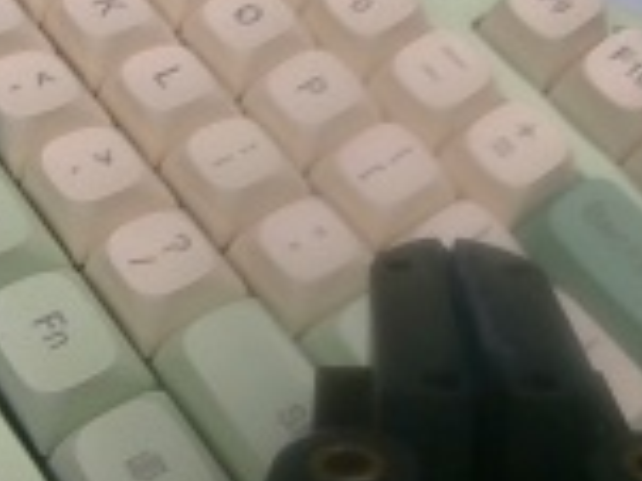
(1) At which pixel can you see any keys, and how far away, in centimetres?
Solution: (x=410, y=210), 14.2 centimeters
